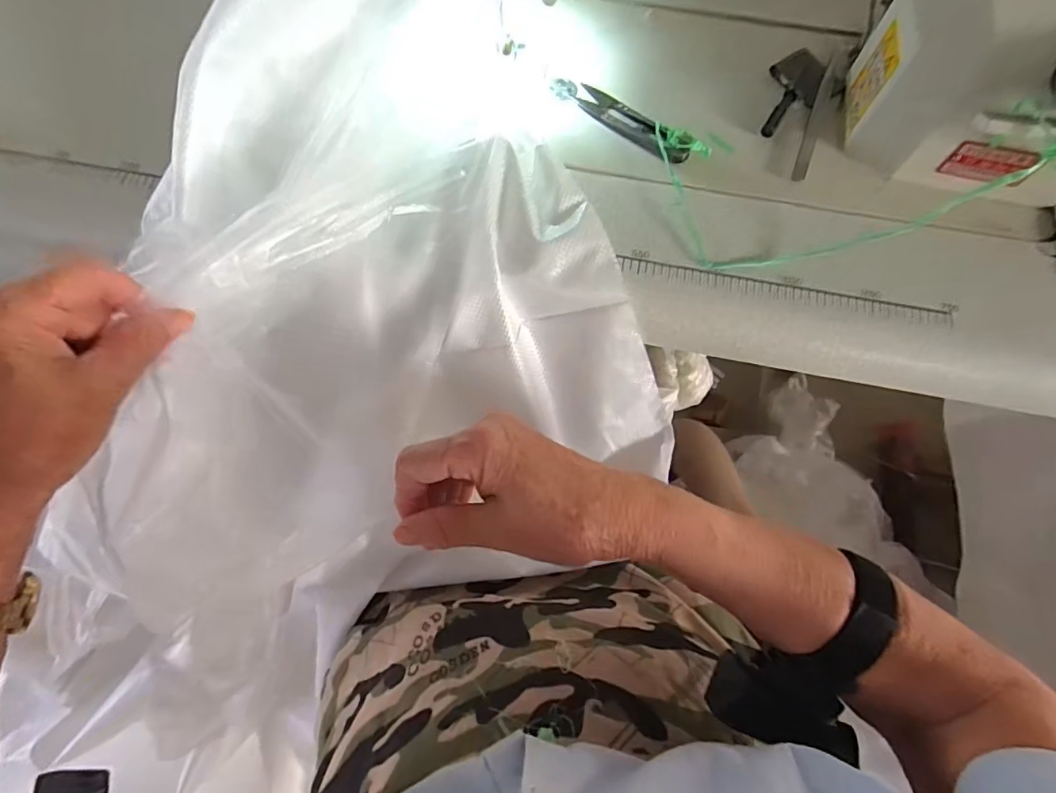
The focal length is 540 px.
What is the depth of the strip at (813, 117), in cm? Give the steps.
Opposite edges: (836, 52), (797, 181)
Physical size: about 9.8 cm
Size in pixels = sqrt((836 - 797)^2 + (181 - 52)^2) = 135 px
Depth = focal length * physical size / size in pixels = 540 * 9.8 / 135 = 39.2 cm
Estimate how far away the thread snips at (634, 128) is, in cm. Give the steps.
Opposite edges: (579, 98), (689, 155)
Physical size: about 8.9 cm
Size in pixels = sqrt((689 - 579)^2 + (155 - 98)^2) = 124 px
Depth = focal length * physical size / size in pixels = 540 * 8.9 / 124 = 38.8 cm
